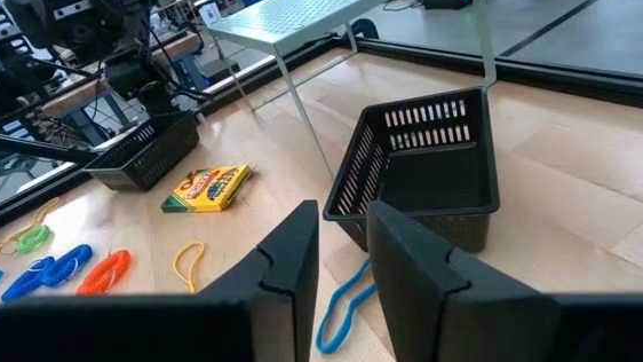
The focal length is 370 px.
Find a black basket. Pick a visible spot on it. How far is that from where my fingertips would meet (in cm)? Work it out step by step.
Where the fingertips would meet: at (348, 217), depth ≈ 10.9 cm
Black basket: at (132, 166), depth ≈ 51.1 cm
Forward = object depth − fingertip depth = 51.1 − 10.9 = 40.2 cm
Right of the fingertips ≈ -25.9 cm
Down from the fingertips ≈ -0.2 cm
Distance = √(forward² + right² + down²) = √(40.2² + (-25.9)² + (-0.2)²) = 47.8 cm
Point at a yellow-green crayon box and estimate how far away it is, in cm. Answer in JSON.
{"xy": [205, 191], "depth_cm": 44.3}
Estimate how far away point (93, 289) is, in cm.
37.6
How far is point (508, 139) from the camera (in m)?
0.337
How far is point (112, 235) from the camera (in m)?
0.462
